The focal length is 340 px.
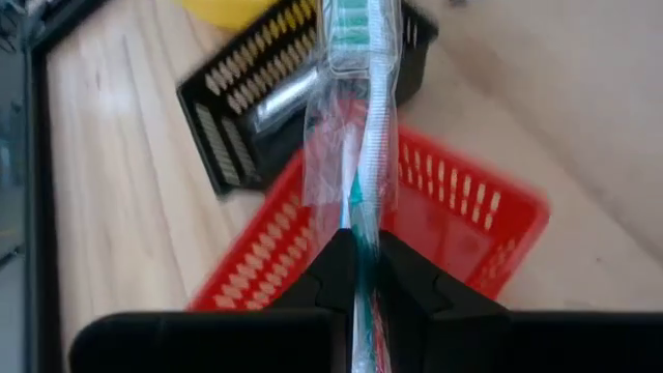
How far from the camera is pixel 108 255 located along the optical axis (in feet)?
0.95

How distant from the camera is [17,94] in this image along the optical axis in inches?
16.76

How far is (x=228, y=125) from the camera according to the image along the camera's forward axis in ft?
0.86

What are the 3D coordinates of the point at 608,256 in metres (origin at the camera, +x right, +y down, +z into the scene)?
(0.130, 0.032, 0.158)

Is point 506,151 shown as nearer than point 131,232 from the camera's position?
Yes

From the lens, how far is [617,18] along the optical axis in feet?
0.63

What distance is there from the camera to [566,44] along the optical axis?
0.650 ft

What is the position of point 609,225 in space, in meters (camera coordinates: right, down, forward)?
(0.134, 0.017, 0.161)

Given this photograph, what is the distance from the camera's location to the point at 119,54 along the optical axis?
0.40 metres

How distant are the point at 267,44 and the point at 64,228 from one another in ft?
0.89

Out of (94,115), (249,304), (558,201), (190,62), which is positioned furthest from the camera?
(94,115)

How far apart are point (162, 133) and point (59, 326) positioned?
0.19m

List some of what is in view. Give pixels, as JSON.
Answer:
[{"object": "clear wrapper", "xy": [352, 114]}]

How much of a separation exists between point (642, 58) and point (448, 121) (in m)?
0.10

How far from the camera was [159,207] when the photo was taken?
28.5 cm

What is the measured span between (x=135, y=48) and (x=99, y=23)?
4.38 inches

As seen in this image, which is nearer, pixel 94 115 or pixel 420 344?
pixel 420 344

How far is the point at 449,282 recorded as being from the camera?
0.230 ft
